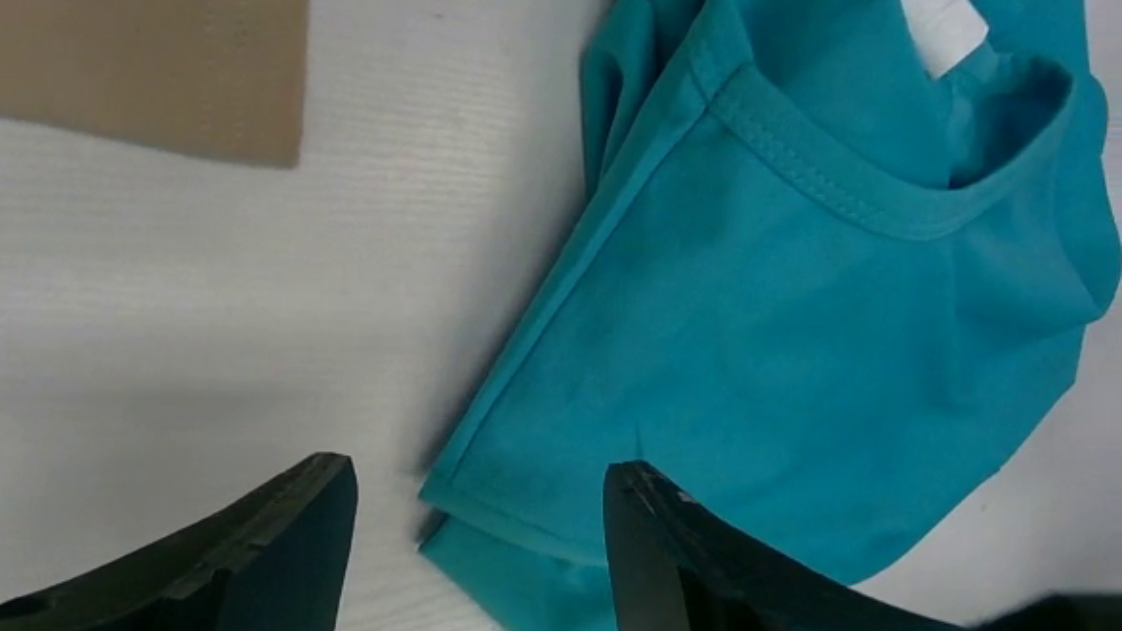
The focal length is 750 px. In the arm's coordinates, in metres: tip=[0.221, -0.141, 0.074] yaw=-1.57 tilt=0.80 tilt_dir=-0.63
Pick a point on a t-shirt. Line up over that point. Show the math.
T-shirt: pixel (836, 269)
Spot straight below the gripper: (362, 395)
Gap right in the picture ≈ 0.112 m
Gap up in the picture ≈ 0.034 m
Picture right, in the arm's axes = (cos(yaw), sin(yaw)) = (cos(-1.57), sin(-1.57)) = (0.001, -1.000)
Picture up, in the arm's axes = (-sin(yaw), cos(yaw)) = (1.000, 0.001)
Move = gap right · picture right + gap up · picture up = 0.112 · (0.001, -1.000) + 0.034 · (1.000, 0.001) = (0.034, -0.112) m
New position = tip + move = (0.221, -0.141) + (0.034, -0.112) = (0.255, -0.253) m
Distance to move = √(0.034² + (-0.112)²) = 0.117 m
Lined up before moving (within 0.02 m)? 0.117 ≥ 0.02, so no
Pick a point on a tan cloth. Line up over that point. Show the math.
Tan cloth: pixel (153, 31)
Spot straight below the gripper: (362, 395)
Gap right in the picture ≈ -0.044 m
Gap up in the picture ≈ 0.087 m
Picture right, in the arm's axes = (cos(yaw), sin(yaw)) = (cos(-1.57), sin(-1.57)) = (0.001, -1.000)
Picture up, in the arm's axes = (-sin(yaw), cos(yaw)) = (1.000, 0.001)
Move = gap right · picture right + gap up · picture up = -0.044 · (0.001, -1.000) + 0.087 · (1.000, 0.001) = (0.087, 0.044) m
New position = tip + move = (0.221, -0.141) + (0.087, 0.044) = (0.308, -0.097) m
Distance to move = √(0.087² + 0.044²) = 0.097 m
Lined up before moving (within 0.02 m)? 0.097 ≥ 0.02, so no
